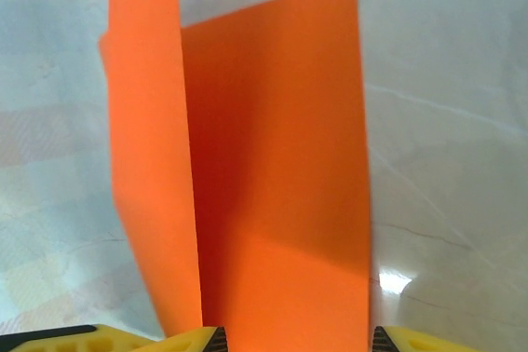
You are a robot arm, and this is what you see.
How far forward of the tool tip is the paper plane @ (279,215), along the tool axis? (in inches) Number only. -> 1.1
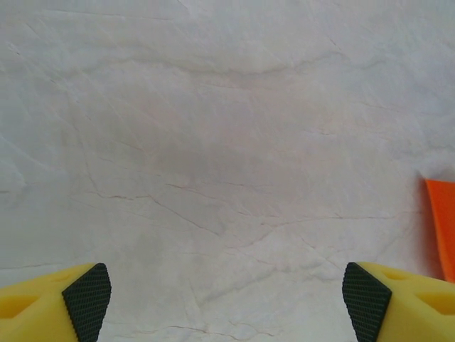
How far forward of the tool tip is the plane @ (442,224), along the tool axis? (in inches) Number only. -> 5.7
